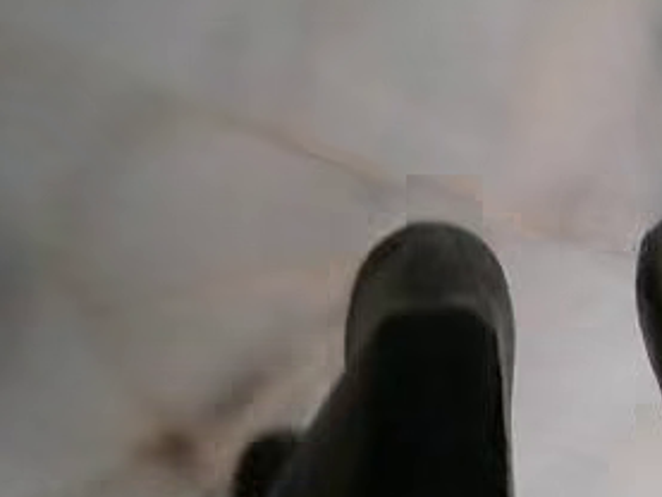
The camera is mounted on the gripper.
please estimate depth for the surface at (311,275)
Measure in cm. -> Looks like 67.0 cm.
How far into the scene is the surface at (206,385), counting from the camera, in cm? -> Looks like 67.4 cm.
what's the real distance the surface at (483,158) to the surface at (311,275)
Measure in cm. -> About 14.4 cm, straight-line.
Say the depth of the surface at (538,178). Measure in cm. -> It's 65.5 cm away.
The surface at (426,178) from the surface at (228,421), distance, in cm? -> About 21.6 cm apart.
